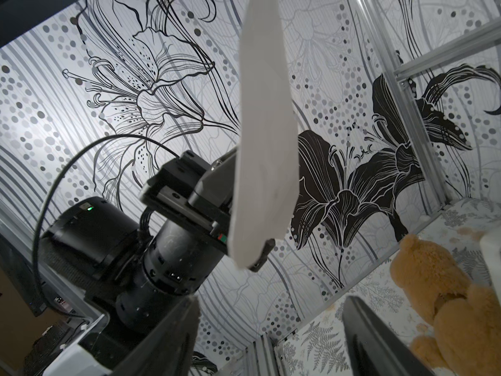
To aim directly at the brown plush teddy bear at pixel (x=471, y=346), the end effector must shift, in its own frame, down.
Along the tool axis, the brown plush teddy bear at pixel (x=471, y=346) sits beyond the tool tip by 12.3 cm.
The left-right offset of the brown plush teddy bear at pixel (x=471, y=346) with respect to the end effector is 30.0 cm right.
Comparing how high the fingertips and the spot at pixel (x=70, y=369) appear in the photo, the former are higher.
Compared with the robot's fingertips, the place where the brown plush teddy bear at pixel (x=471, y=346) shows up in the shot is lower.
